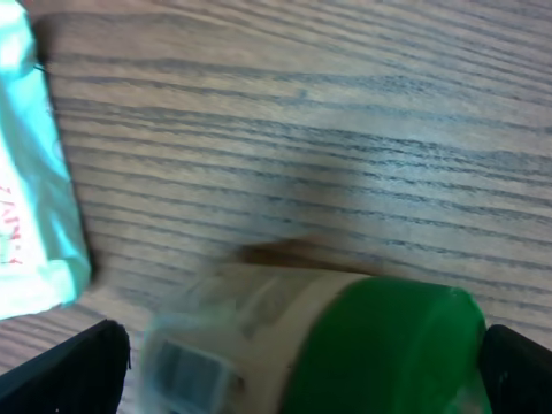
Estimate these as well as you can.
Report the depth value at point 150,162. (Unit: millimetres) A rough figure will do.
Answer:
That's 162 mm.
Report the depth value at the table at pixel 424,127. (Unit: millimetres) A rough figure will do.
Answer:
That's 145 mm.
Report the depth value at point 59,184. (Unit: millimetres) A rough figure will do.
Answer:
That's 157 mm.
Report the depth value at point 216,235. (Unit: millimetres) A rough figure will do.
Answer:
That's 158 mm.
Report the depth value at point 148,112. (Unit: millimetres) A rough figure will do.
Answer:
That's 162 mm.
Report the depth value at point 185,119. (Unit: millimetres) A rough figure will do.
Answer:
That's 159 mm.
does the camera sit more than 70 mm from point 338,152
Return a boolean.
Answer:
true
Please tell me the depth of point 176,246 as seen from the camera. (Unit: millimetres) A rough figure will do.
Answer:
Around 161 mm.
